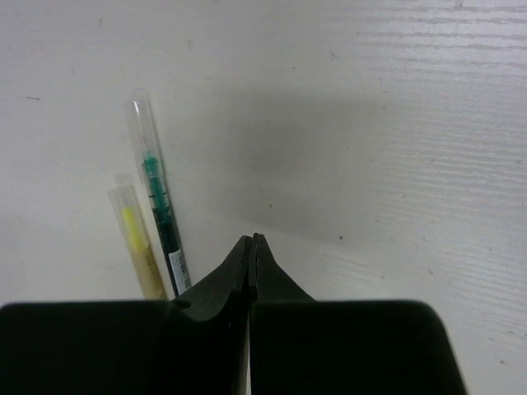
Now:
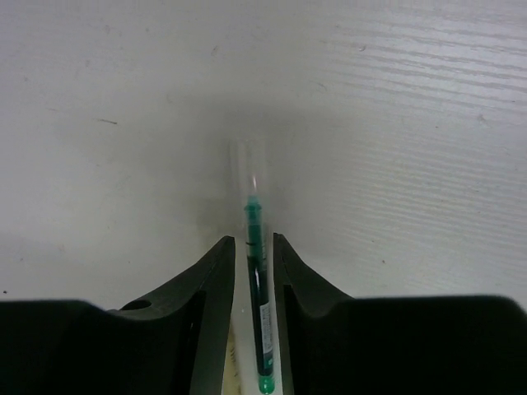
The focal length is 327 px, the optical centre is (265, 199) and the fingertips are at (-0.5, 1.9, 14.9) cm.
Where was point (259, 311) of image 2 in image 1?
[169, 258]
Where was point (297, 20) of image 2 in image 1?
out of view
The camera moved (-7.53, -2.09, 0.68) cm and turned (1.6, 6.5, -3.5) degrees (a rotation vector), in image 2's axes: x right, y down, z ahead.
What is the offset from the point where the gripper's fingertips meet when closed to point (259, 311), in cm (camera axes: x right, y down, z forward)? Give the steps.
In image 1: (169, 258)
Lens distortion: small
Corrected for the turn = (169, 258) rotated by (-1.6, -6.5, 3.5) degrees = (123, 263)
Disparity in x = 123 - 259 = -136 px
Pixels from centre = 123 - 265 = -142 px
Depth = (focal length * move right - pixels from centre * move ahead) / disparity = (327 * (-7.53) - (-142) * 0.68) / (-136) = (-2462.31 - (-96.56)) / (-136) = -2365.75 / (-136) = 17.4 cm
Right of the camera = (x - centre x) * depth / focal length = (259 - 265) * 17.4 / 327 = -0.3 cm
Down from the camera = (y - centre y) * depth / focal length = (311 - 199) * 17.4 / 327 = 6.0 cm
From the fingertips = (right, down, depth) - fingertips = (-0.3, 6.0, 17.4) - (-0.5, 1.9, 14.9) = (0.2, 4.1, 2.5) cm
Between the fingers? no
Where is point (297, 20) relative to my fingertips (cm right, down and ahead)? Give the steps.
In image 1: out of view, so can't triangulate
Estimated depth ≈ 13.8 cm
Right of the camera ≈ 1.4 cm
Down from the camera ≈ -7.7 cm
From the fingertips = (right, down, depth) - fingertips = (1.4, -7.7, 13.8) - (-0.5, 1.9, 14.9) = (1.9, -9.6, -1.1) cm
Between the fingers? no
